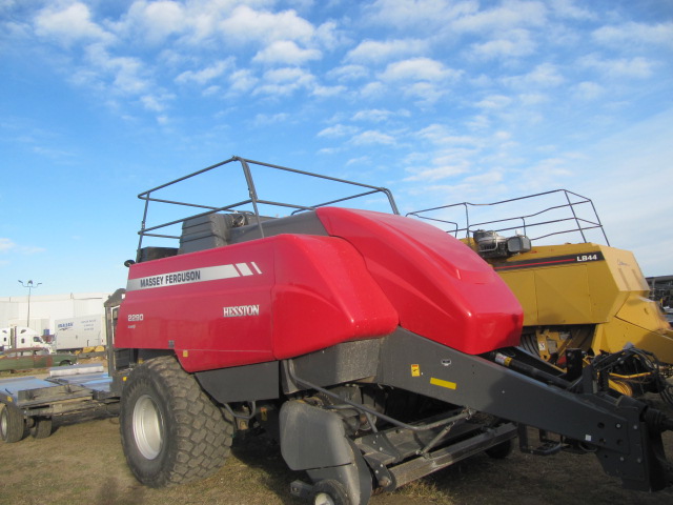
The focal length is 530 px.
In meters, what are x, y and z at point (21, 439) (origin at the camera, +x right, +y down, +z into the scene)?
(-4.22, 2.50, 7.12)

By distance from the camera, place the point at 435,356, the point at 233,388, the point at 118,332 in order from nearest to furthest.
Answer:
the point at 435,356 < the point at 233,388 < the point at 118,332

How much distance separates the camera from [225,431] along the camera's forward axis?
4531 mm

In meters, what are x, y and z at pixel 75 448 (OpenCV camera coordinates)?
(-3.22, 2.41, 6.54)

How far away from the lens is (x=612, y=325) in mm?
7605

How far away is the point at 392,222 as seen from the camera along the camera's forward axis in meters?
4.07

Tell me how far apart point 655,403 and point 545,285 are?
213cm

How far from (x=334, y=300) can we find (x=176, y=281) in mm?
1922

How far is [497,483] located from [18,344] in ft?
122

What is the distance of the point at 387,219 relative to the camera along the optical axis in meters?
4.14

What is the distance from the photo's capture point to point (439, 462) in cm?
371

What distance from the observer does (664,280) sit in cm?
1148

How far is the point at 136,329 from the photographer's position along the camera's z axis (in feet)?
16.7

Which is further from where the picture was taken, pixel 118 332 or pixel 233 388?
pixel 118 332

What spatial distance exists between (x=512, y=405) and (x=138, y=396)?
3.32 metres

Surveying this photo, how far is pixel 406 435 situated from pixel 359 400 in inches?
17.3

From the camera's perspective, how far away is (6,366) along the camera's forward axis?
16.1 metres

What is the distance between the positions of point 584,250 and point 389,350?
5402 millimetres

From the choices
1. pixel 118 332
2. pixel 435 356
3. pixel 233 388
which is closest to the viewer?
pixel 435 356

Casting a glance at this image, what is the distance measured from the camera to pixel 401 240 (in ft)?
12.1

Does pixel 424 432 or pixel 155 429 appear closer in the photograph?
pixel 424 432

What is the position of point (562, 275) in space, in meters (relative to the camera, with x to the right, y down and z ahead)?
(3.40, 0.34, 8.01)

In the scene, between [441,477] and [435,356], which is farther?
[441,477]
